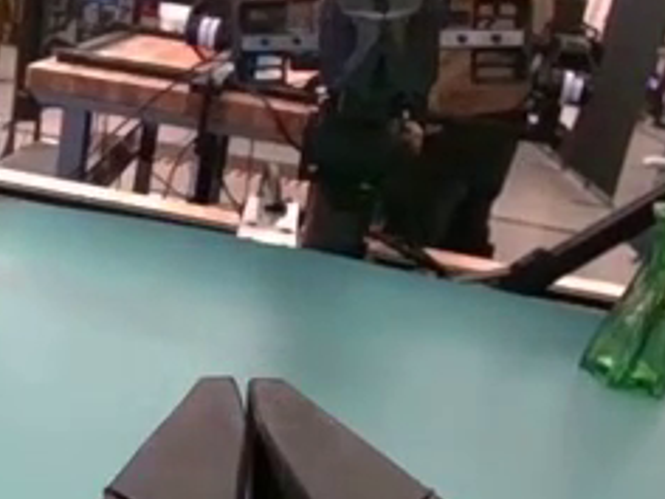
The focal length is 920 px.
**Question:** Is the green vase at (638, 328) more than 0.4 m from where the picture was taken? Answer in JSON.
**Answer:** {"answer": true}

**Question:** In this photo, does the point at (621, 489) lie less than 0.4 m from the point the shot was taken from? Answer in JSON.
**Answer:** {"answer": false}

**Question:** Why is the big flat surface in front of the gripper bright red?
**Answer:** It isn't red; the surface is a teal or blue-green colour.

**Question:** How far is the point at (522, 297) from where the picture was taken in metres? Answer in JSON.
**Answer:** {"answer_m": 0.809}

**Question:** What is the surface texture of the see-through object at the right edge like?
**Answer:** Ridged and shiny

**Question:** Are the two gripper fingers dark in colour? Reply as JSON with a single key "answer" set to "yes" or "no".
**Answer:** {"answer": "yes"}

